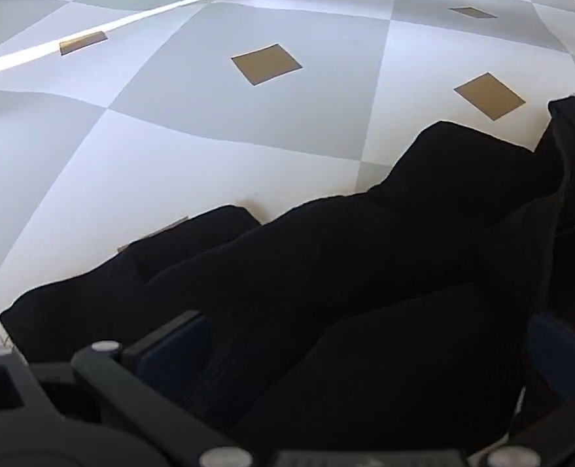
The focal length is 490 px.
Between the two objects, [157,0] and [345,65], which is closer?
[345,65]

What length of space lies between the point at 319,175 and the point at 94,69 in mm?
199

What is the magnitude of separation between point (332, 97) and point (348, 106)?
0.60 inches

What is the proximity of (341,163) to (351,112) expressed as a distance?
2.04 inches

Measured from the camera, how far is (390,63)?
1.170 feet

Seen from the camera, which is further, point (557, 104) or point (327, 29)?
point (327, 29)

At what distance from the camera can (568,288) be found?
0.652 feet

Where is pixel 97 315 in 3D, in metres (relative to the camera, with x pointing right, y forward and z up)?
(-0.085, 0.204, -0.037)

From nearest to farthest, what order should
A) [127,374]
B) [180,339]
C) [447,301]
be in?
[127,374]
[180,339]
[447,301]

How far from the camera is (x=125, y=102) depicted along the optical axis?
0.32 metres

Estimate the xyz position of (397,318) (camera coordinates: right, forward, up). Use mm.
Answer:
(43, 190, -34)

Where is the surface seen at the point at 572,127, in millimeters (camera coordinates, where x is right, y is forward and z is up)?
(146, 218, 54)

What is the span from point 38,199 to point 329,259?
0.568 feet

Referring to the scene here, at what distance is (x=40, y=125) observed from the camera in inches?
11.43

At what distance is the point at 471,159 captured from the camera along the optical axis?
9.18 inches

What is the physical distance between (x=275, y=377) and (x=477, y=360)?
7.9cm

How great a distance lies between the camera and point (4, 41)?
14.75 inches

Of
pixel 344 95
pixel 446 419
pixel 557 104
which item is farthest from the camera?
pixel 344 95

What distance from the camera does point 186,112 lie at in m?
0.32

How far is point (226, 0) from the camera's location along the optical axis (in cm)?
43.2

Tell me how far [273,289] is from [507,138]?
20.2 centimetres

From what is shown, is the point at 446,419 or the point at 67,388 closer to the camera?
the point at 67,388

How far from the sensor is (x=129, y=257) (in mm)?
227
